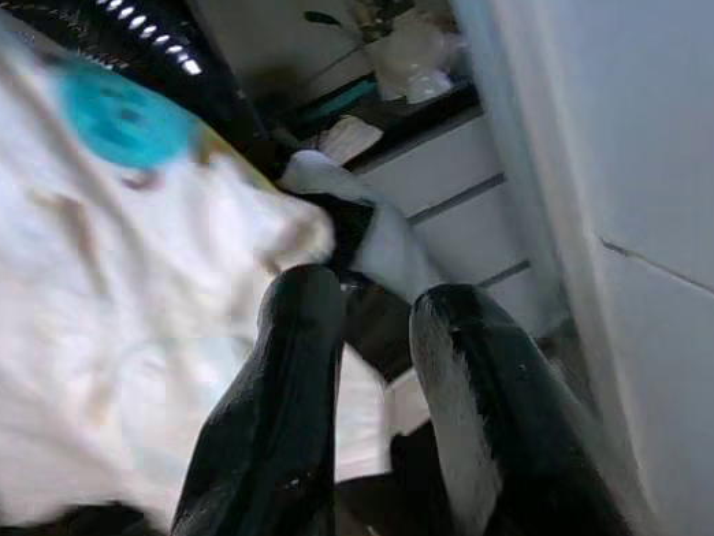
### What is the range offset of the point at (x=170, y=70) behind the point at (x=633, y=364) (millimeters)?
I'd say 275 mm.

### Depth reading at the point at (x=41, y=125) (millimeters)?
It's roughly 285 mm from the lens.

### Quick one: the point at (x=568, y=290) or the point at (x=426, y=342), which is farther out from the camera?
I'd go with the point at (x=568, y=290).

